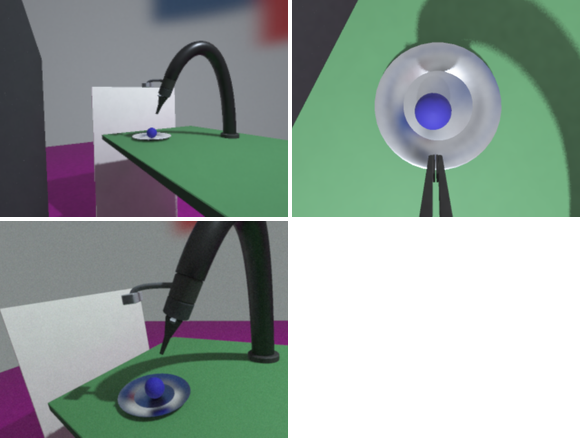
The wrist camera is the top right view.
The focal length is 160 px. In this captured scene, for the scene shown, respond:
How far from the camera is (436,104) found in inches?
8.20

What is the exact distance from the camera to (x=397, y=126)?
0.253 meters

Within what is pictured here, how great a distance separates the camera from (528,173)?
27.8 centimetres

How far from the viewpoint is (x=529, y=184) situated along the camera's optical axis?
278mm

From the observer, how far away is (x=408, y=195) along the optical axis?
0.269 metres

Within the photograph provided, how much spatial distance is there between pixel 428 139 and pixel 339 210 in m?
0.187

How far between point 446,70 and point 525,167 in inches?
8.38

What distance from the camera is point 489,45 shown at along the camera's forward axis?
0.266m

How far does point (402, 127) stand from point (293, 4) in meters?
0.538

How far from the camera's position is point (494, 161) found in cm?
27.4

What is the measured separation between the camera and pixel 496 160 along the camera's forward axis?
274mm

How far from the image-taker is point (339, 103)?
0.844ft

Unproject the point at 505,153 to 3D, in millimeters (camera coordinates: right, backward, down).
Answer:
(119, -274, 75)

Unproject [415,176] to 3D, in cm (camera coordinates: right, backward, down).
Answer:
(-3.6, -26.8, 11.3)

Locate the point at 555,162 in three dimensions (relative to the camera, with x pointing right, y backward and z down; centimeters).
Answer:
(20.5, -27.9, 9.1)
